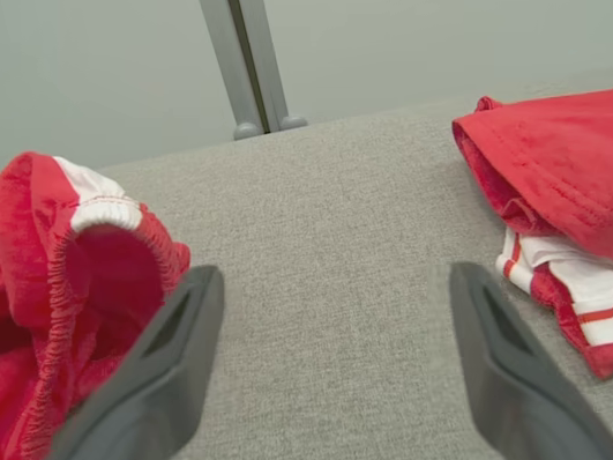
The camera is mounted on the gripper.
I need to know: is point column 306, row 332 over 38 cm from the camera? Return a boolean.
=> False
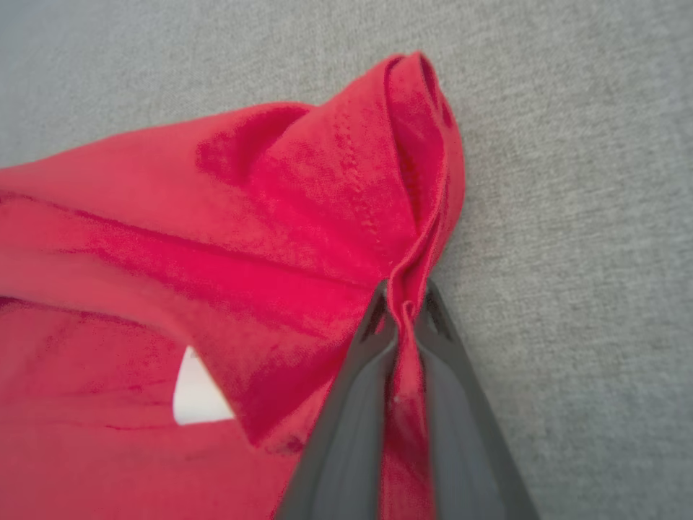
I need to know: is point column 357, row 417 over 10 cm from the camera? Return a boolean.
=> False
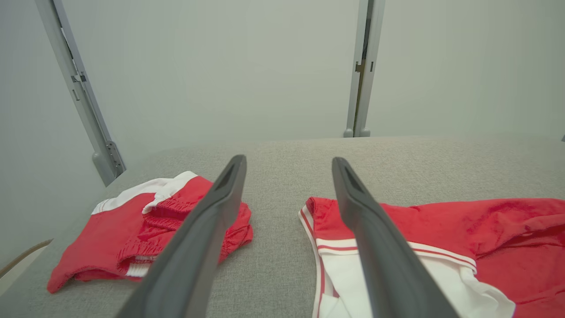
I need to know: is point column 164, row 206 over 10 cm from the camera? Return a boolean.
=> True
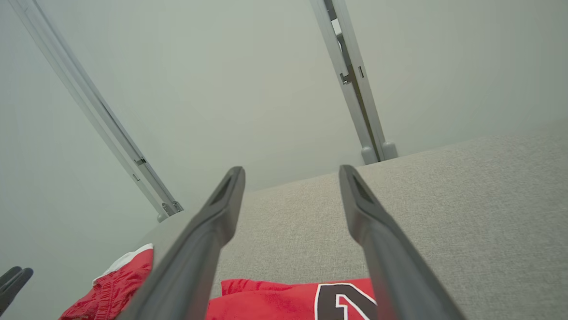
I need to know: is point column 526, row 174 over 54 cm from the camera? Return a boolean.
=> False
